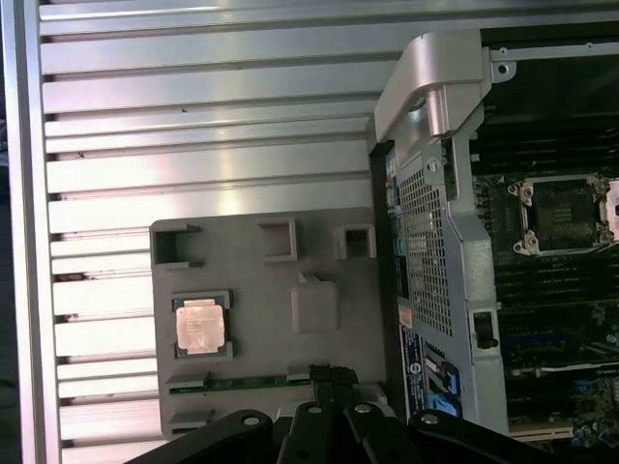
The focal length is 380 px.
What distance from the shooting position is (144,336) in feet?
1.206

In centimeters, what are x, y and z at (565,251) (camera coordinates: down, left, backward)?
(1.4, -24.4, -36.0)

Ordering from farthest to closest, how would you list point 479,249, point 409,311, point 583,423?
point 583,423
point 409,311
point 479,249

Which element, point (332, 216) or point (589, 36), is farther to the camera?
point (332, 216)

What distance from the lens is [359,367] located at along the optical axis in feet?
1.200

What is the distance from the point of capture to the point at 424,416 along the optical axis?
111 mm

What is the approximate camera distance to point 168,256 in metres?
0.350

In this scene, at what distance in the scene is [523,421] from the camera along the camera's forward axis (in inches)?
13.78

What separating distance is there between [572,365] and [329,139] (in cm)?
28.1

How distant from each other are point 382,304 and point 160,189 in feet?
0.798

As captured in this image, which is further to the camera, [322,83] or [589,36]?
[322,83]

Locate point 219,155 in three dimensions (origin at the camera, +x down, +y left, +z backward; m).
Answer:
(-0.081, 0.089, -0.378)

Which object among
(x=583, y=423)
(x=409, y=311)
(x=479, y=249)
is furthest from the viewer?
(x=583, y=423)

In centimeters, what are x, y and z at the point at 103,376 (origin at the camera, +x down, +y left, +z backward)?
(13.6, 20.1, -36.8)

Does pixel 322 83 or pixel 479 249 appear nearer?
pixel 479 249

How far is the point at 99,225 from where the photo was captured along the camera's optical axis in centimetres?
37.2

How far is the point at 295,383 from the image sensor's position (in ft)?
1.135

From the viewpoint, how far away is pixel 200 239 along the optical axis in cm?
36.7

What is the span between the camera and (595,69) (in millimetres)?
242

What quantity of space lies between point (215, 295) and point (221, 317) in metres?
0.021

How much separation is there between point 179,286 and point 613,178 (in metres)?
0.426

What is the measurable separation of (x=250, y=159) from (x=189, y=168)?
6.2 centimetres

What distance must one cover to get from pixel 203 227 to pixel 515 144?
310 mm
